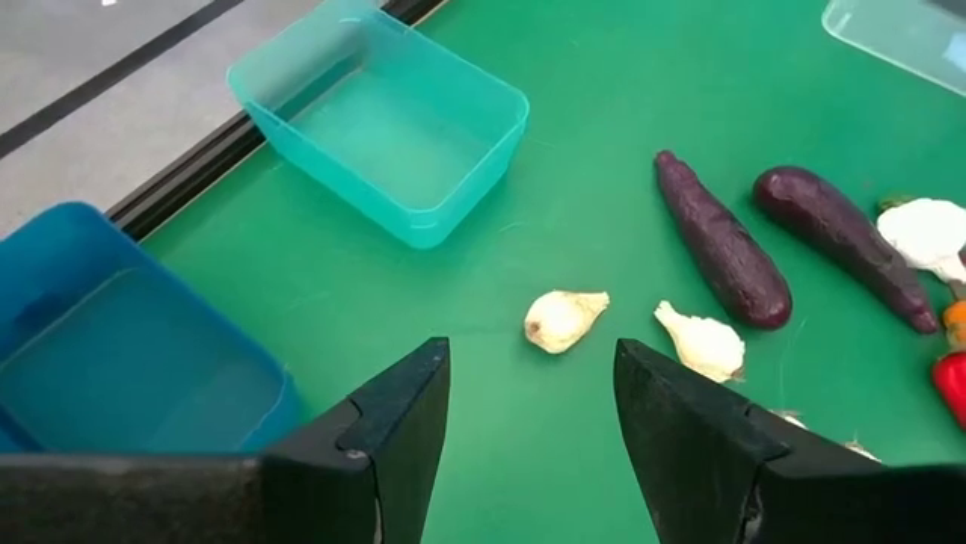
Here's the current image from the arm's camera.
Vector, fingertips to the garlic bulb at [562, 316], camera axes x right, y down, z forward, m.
(0.037, 0.006, 0.200)
